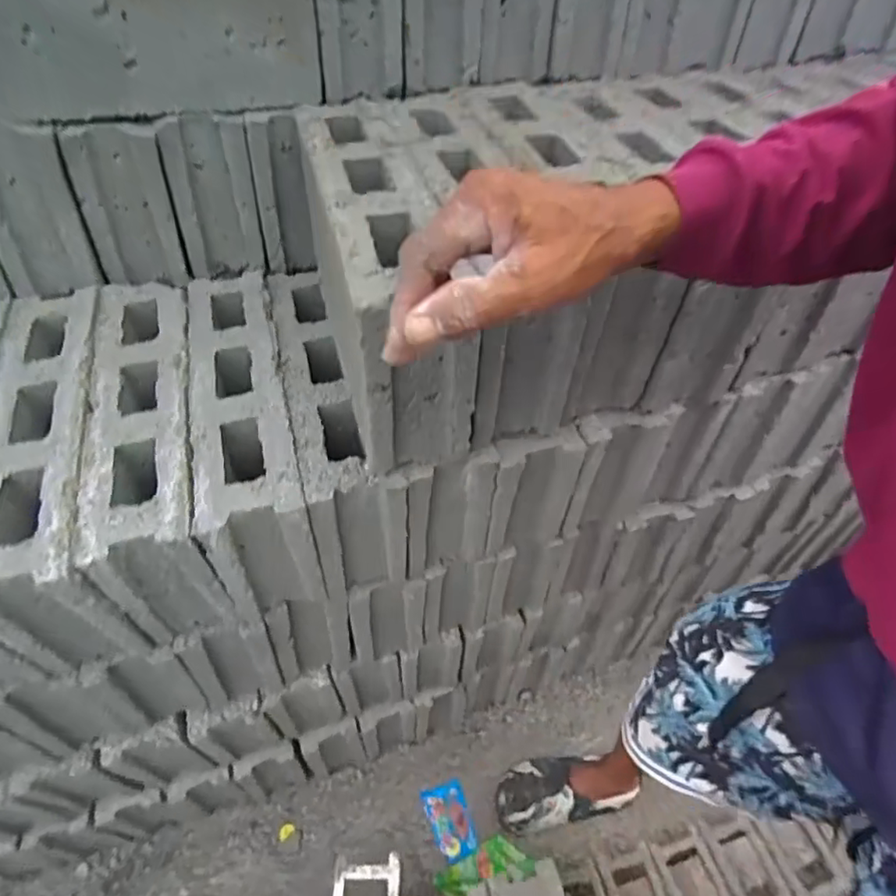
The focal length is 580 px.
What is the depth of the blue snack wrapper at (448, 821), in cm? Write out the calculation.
Edge pixels: (438, 785), (464, 859)
Actual span ≈ 14.0 cm
Span in pixels = √((464 - 438)² + (859 - 785)²) = 78 px
Distance = focal length × actual span / span in pixels = 580 × 14.0 / 78 = 104.1 cm
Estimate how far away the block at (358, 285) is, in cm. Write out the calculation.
Edge pixels: (381, 105), (432, 464)
Actual span ≈ 37.4 cm
Span in pixels = √((432 - 381)² + (464 - 105)²) = 363 px
Distance = focal length × actual span / span in pixels = 580 × 37.4 / 363 = 59.8 cm
